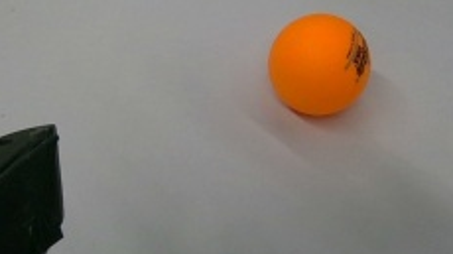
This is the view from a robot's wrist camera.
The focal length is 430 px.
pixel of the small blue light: can't see any small blue light
